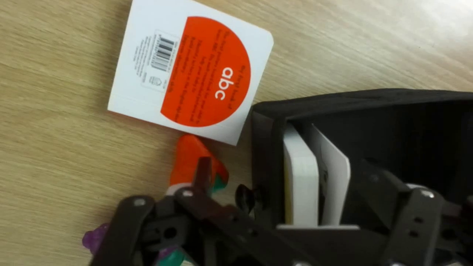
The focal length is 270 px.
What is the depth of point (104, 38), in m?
0.19
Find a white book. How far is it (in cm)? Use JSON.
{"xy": [301, 169], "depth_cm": 14.6}
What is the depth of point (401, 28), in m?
0.24
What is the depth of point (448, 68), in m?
0.26
